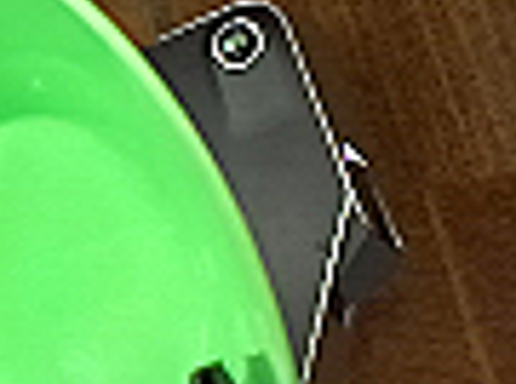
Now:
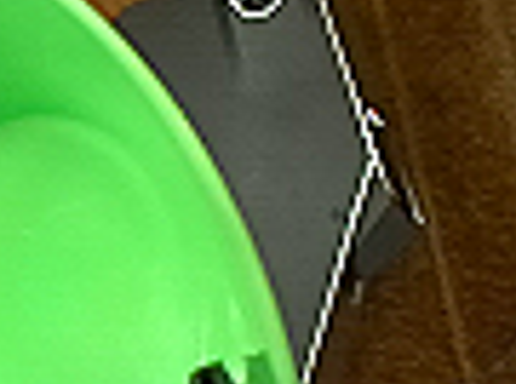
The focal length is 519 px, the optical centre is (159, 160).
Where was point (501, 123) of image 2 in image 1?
out of view
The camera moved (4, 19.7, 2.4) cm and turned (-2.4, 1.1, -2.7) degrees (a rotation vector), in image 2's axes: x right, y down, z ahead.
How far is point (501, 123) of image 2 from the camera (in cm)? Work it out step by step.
Same point in image 1: out of view, so can't triangulate
Depth by eye ≈ 66.0 cm
